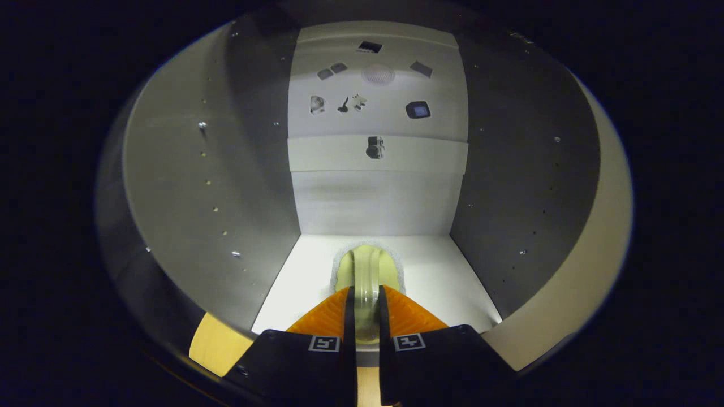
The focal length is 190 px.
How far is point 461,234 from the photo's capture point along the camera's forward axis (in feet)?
1.067

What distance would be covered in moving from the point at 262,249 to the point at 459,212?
1.152 ft

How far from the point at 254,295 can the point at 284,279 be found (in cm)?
6.4

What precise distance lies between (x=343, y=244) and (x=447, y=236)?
0.728 ft

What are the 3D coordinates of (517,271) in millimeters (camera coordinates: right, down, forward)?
(190, 88, 163)

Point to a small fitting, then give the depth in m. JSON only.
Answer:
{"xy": [374, 147], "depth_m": 0.294}

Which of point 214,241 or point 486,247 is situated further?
point 486,247

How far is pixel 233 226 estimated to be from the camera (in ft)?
0.558

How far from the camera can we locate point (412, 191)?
330mm

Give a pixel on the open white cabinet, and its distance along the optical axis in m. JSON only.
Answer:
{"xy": [430, 271], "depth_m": 0.272}

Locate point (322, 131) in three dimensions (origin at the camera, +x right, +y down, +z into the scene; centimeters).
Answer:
(-7.3, -15.3, 27.9)

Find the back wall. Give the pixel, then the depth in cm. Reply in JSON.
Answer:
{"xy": [376, 203], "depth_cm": 34.0}

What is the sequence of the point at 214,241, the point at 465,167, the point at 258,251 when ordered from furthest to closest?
1. the point at 465,167
2. the point at 258,251
3. the point at 214,241

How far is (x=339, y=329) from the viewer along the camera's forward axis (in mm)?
83

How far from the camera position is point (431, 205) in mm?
343

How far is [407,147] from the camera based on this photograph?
294 mm

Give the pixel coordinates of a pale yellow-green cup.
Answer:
(368, 268)

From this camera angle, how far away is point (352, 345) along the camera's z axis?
0.223 feet

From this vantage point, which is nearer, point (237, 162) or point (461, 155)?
point (237, 162)

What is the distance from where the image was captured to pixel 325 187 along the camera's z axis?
0.325 metres

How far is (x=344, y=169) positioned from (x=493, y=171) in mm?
241
